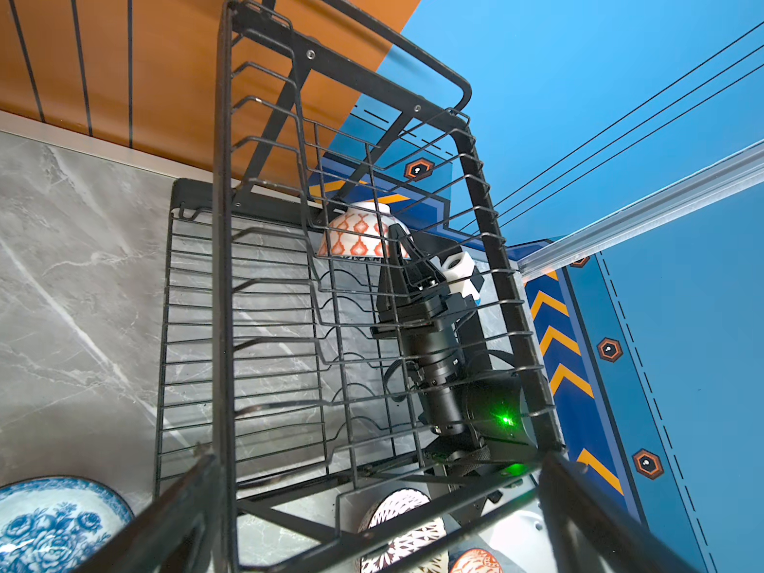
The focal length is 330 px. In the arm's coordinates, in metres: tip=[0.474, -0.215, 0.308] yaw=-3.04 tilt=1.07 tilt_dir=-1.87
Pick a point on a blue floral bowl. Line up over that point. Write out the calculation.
Blue floral bowl: at (25, 529)
Going straight down, the gripper lands at: (199, 470)
Error right in the picture ≈ -0.104 m
Error up in the picture ≈ -0.034 m
Picture right, in the arm's axes = (cos(yaw), sin(yaw)) = (cos(-3.04), sin(-3.04)) = (-0.995, -0.101)
Picture up, in the arm's axes = (-sin(yaw), cos(yaw)) = (0.101, -0.995)
Move = error right × picture right + error up × picture up = -0.104 × (-0.995, -0.101) + (-0.034) × (0.101, -0.995) = (0.100, 0.044) m
Target = tip + move = (0.474, -0.215) + (0.100, 0.044) = (0.574, -0.171) m
Distance to move = √(0.100² + 0.044²) = 0.109 m
Already lined up (within 0.02 m)? 0.109 ≥ 0.02, so no
